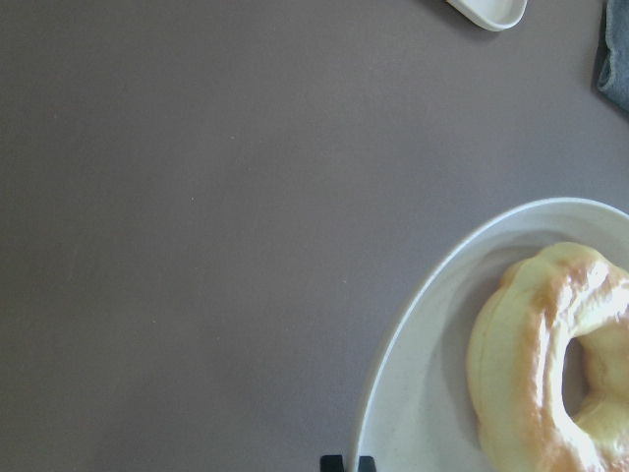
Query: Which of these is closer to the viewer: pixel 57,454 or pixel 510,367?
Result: pixel 510,367
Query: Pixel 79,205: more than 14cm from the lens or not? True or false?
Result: true
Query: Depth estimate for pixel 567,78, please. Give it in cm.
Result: about 39.2cm
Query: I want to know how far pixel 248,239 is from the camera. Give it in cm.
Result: about 26.3cm
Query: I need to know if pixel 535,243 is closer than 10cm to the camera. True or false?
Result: false
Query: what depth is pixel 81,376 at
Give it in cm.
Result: about 22.3cm
